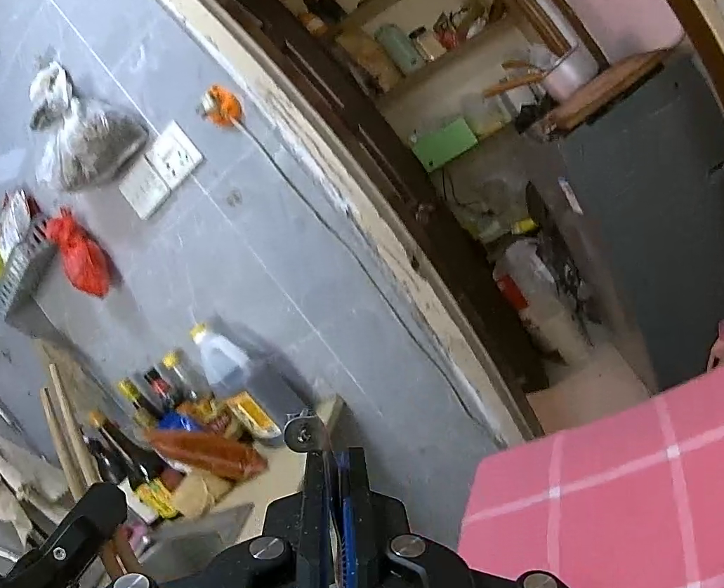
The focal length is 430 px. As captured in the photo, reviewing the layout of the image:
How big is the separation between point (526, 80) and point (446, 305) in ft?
3.001

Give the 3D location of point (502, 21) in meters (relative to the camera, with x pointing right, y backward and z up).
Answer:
(0.618, -1.529, 1.188)

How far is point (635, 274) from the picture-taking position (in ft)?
2.988

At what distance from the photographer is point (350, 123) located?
135.3cm

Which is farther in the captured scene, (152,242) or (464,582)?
(152,242)

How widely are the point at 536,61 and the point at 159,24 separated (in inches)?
55.43

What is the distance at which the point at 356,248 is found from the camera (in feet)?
2.166

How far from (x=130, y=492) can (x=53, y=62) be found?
88.2cm

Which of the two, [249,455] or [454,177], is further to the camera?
[454,177]

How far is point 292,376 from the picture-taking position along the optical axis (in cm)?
76.9

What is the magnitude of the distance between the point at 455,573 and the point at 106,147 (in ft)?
2.409

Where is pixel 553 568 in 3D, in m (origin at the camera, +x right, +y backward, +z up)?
(0.143, -0.243, -0.189)

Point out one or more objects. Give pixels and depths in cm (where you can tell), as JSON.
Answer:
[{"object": "steel-handled metal utensil", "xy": [303, 435]}, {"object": "pink checked tablecloth", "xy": [639, 511], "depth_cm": 23.0}, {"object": "chopsticks", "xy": [63, 426]}]

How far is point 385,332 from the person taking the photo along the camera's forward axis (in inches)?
27.62

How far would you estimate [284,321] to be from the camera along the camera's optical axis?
0.729 m

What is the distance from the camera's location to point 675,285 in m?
0.891

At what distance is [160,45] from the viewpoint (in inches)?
22.59

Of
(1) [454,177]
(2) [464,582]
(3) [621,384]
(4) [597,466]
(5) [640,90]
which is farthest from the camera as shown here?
(1) [454,177]
